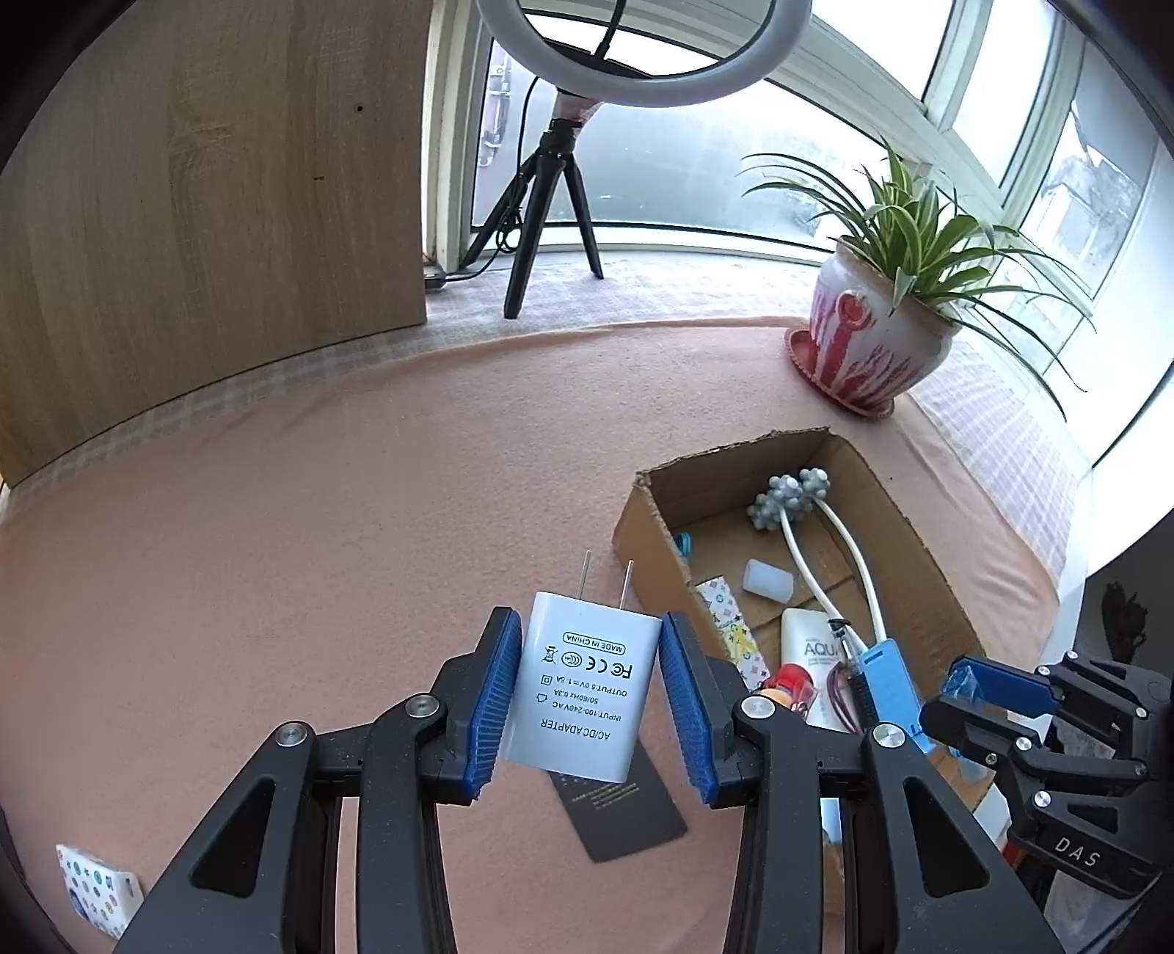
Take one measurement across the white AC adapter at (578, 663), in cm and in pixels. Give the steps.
Physical size ≈ 3.3 cm
Edge pixels: (521, 651), (649, 678)
Apparent size = √((649 − 521)² + (678 − 651)²) = 131 px
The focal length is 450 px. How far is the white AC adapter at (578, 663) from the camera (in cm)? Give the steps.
Distance from the camera = focal length × physical size ÷ apparent size = 450 × 3.3 ÷ 131 = 11.3 cm
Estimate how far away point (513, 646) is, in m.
0.109
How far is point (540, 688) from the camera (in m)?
0.104
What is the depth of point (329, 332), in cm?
32.6
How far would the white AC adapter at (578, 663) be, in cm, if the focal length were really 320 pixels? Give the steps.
Distance from the camera = focal length × physical size ÷ apparent size = 320 × 3.3 ÷ 131 = 8.1 cm
